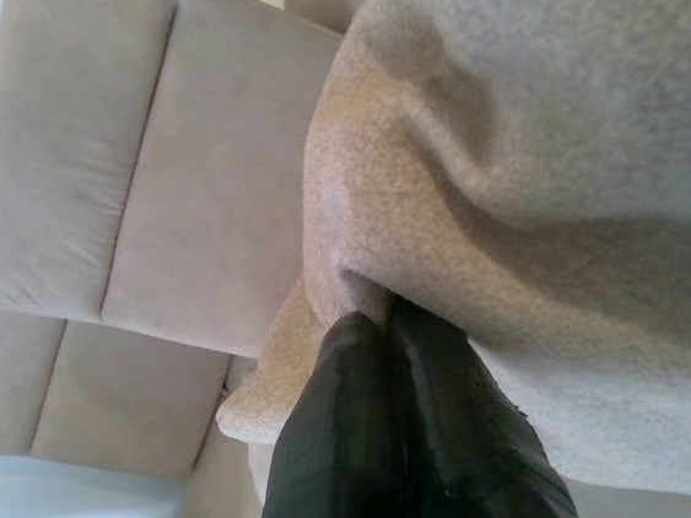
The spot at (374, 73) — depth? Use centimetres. 8.6 centimetres.
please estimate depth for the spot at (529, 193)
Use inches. 2.8 inches.
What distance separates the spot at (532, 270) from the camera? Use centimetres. 7.4 centimetres.
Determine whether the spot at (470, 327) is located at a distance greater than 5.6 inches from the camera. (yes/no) No.
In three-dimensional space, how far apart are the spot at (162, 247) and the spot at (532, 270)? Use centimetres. 80.9 centimetres.
